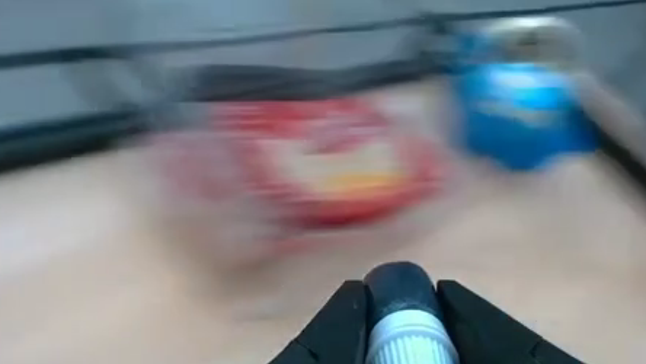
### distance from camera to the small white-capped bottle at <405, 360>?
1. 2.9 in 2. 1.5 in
1.

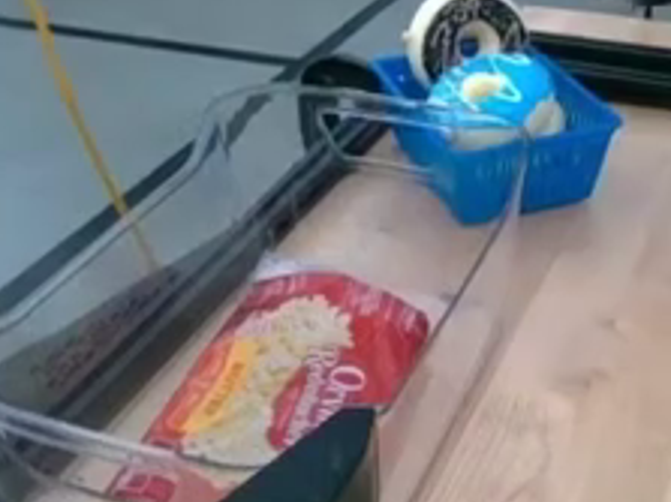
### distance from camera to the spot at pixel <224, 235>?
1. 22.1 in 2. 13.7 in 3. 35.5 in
1.

